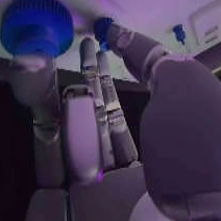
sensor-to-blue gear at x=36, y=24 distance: 0.087 metres
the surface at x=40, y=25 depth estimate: 0.089 metres
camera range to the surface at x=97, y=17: 0.117 metres
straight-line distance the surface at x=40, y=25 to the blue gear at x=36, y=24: 0.003 metres
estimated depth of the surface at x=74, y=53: 0.162 metres
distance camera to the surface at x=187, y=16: 0.136 metres
